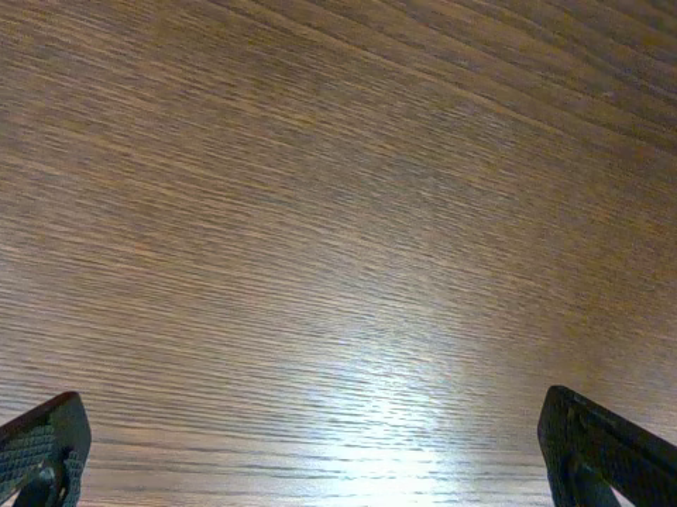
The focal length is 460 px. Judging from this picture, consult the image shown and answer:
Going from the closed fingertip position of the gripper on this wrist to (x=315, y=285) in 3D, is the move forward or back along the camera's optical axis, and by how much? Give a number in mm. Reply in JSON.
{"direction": "forward", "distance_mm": 62}

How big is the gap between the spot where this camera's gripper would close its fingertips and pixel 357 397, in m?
0.085

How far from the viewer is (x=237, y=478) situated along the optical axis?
17.7 cm

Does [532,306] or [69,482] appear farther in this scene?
[532,306]

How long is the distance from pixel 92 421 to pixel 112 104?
4.28 inches

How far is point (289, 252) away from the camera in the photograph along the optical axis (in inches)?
5.98

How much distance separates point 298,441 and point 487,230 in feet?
0.352

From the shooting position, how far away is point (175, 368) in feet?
0.514

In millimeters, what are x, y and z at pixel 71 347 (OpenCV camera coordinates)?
(-88, 31, 147)

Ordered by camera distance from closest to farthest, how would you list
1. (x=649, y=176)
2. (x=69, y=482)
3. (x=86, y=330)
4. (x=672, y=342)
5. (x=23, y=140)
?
(x=69, y=482) → (x=23, y=140) → (x=86, y=330) → (x=649, y=176) → (x=672, y=342)

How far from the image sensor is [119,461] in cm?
16.4

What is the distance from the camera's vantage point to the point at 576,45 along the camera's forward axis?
0.490 feet

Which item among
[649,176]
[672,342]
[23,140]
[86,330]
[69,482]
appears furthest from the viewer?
[672,342]

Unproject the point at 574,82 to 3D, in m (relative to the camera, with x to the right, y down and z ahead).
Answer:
(0.078, -0.056, 0.153)

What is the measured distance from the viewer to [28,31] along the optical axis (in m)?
0.117

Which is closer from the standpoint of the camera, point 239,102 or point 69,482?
point 69,482

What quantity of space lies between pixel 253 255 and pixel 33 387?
0.286ft

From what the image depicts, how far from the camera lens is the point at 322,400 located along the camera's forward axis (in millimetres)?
173

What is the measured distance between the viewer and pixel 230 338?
15.7 cm

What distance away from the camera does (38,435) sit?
76 mm

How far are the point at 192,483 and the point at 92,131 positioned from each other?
5.26 inches

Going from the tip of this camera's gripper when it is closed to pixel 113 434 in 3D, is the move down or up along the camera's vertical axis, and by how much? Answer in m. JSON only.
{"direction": "down", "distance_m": 0.031}

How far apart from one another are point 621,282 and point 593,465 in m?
0.128

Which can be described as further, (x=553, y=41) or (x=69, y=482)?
(x=553, y=41)

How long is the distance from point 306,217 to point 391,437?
3.91 inches

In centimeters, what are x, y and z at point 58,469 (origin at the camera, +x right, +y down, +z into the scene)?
(-5.2, 4.0, 8.2)

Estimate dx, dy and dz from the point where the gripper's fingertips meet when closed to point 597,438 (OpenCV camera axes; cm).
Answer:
(4.9, -0.2, -1.6)
